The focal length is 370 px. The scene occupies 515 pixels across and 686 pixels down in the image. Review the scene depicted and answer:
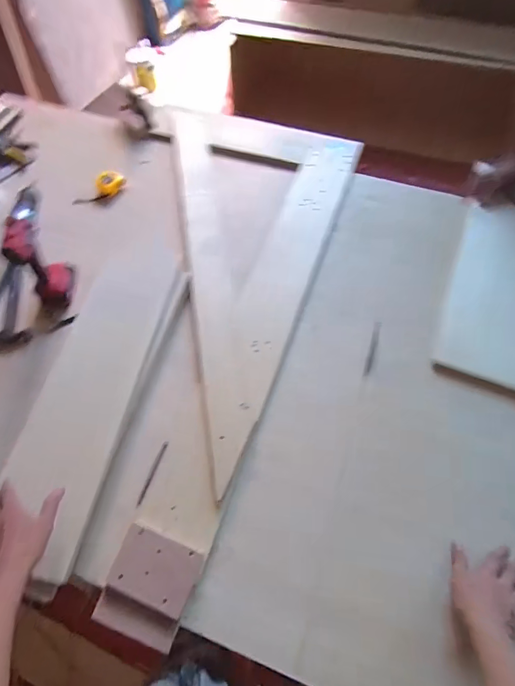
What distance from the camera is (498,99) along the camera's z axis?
4.302ft

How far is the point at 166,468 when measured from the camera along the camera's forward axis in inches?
29.11

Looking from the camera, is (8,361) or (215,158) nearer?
(8,361)

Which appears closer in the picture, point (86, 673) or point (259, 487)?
point (259, 487)

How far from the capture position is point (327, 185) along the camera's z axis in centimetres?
107.3

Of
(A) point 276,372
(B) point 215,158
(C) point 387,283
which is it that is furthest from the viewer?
(B) point 215,158

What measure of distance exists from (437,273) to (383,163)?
4.541 ft

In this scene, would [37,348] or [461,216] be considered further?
[461,216]

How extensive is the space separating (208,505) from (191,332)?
36.9 centimetres

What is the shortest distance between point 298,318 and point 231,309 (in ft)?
0.528

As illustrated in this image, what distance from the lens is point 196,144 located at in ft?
3.720

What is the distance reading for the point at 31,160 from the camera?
3.765 ft

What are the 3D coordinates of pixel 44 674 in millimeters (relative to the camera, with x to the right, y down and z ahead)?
(-617, 961, 1082)

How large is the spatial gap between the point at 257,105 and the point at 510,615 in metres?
2.333

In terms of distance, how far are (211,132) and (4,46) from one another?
1.318 meters

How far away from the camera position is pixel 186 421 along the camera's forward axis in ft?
2.529

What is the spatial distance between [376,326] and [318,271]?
0.200 m

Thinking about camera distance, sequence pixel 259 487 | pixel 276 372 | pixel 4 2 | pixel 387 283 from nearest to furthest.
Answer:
pixel 259 487 < pixel 276 372 < pixel 387 283 < pixel 4 2

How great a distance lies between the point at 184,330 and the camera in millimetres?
864

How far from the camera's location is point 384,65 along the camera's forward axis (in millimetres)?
1635

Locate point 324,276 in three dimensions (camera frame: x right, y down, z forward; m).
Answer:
(0.169, -0.167, 0.938)

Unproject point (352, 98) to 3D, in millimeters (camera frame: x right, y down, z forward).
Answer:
(464, -1195, 1823)

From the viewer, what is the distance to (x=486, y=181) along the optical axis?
1056 mm
